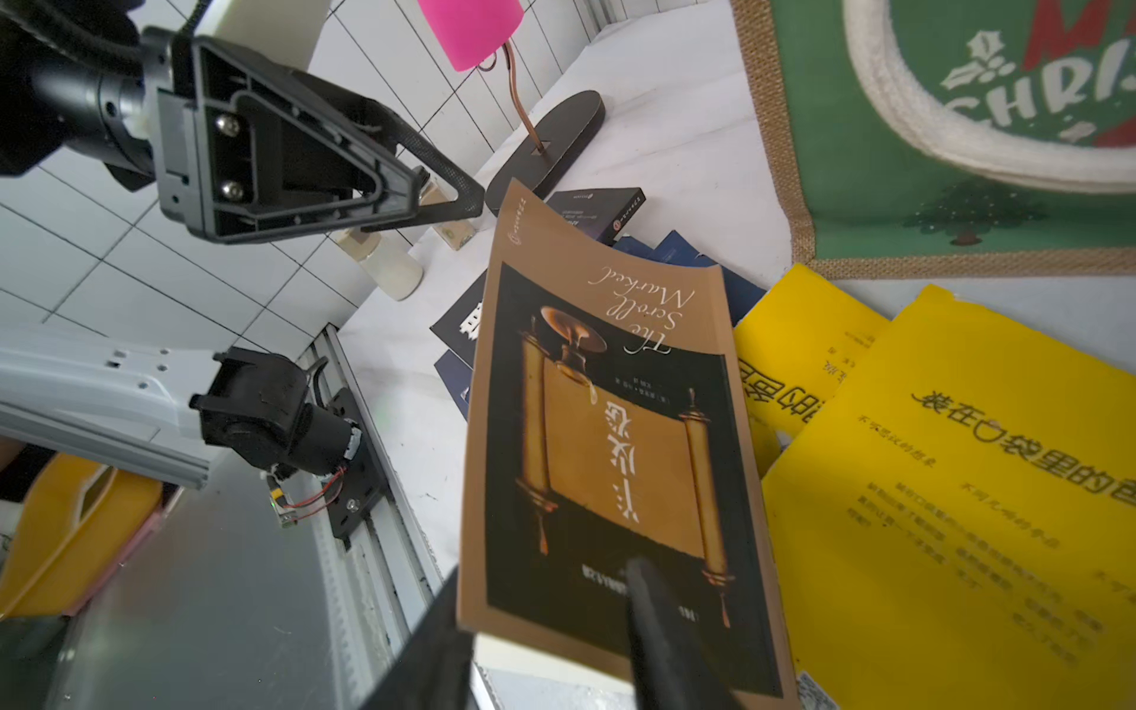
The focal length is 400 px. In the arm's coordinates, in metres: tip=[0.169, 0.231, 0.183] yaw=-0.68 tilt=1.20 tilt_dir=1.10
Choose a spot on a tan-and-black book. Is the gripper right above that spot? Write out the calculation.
Tan-and-black book: at (603, 430)
Spot straight below the gripper: (554, 581)
Error right in the image ≈ 0.006 m
Error up in the image ≈ 0.050 m
Image right, in the arm's axes = (cos(yaw), sin(yaw)) = (cos(-0.68), sin(-0.68)) = (0.778, -0.629)
Image up, in the arm's axes = (-sin(yaw), cos(yaw)) = (0.629, 0.778)
Move = error right × image right + error up × image up = 0.006 × (0.778, -0.629) + 0.050 × (0.629, 0.778) = (0.036, 0.035) m
Goal = tip + move = (0.169, 0.231) + (0.036, 0.035) = (0.205, 0.266) m
Length of the move = √(0.036² + 0.035²) = 0.050 m
Lined up (within 0.02 m)? 0.050 ≥ 0.02, so no
